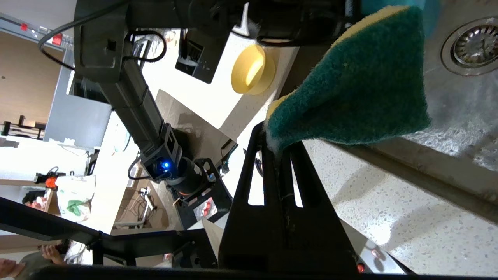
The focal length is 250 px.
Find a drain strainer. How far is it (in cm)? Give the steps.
Pixel: (469, 49)
Edges: (469, 22), (469, 75)
Span in the image = 75 - 22 = 53 px
Actual span ≈ 10.7 cm
Depth = focal length × actual span / span in the image = 250 × 10.7 / 53 = 50.5 cm
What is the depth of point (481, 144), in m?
0.45
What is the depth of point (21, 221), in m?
0.21
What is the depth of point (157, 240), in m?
0.32
